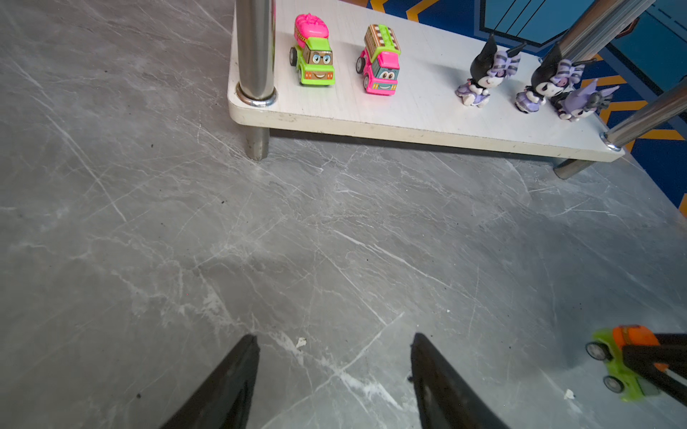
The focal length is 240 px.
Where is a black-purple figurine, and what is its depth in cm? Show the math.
Pixel: (495, 64)
Edges: (474, 60), (503, 80)
Span in pixels = √((503 - 474)² + (80 - 60)²) = 35 px
Real span ≈ 3.5 cm
Depth = focal length · real span / span in pixels = 240 · 3.5 / 35 = 24.0 cm
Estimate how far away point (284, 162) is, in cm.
24.5
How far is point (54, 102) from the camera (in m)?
0.208
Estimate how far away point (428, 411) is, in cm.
8.5
